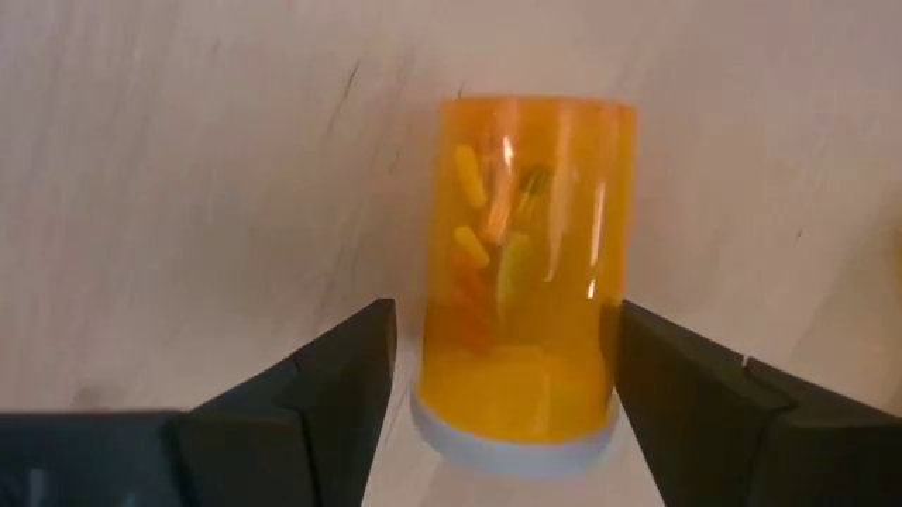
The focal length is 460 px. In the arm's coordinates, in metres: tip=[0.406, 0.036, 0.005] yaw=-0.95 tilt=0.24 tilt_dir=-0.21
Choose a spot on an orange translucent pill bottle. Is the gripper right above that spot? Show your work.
Orange translucent pill bottle: at (529, 254)
Going straight down, the gripper lands at: (494, 330)
Gap right in the image ≈ 0.003 m
Gap up in the image ≈ 0.021 m
Image right, in the arm's axes = (cos(yaw), sin(yaw)) = (cos(-0.95), sin(-0.95)) = (0.582, -0.813)
Image up, in the arm's axes = (-sin(yaw), cos(yaw)) = (0.813, 0.582)
Move = gap right * image right + gap up * image up = 0.003 * (0.582, -0.813) + 0.021 * (0.813, 0.582) = (0.019, 0.010) m
Target = tip + move = (0.406, 0.036) + (0.019, 0.010) = (0.425, 0.046) m
Length of the move = sqrt(0.019^2 + 0.010^2) = 0.021 m
Lined up (within 0.02 m)? 0.021 >= 0.02, so no
